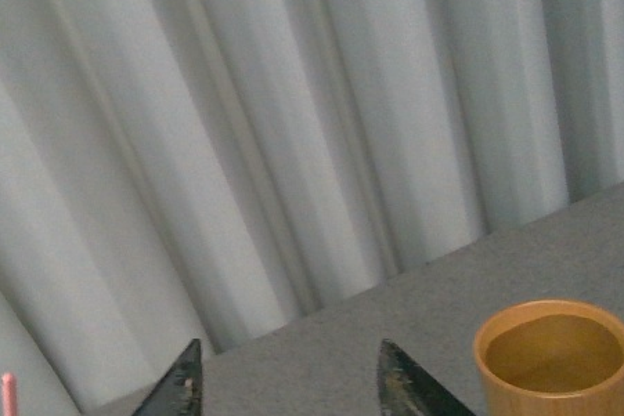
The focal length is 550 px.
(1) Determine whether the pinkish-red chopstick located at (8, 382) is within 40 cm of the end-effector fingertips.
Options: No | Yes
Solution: Yes
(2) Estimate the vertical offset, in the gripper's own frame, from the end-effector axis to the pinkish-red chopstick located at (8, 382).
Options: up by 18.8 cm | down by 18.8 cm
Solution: down by 18.8 cm
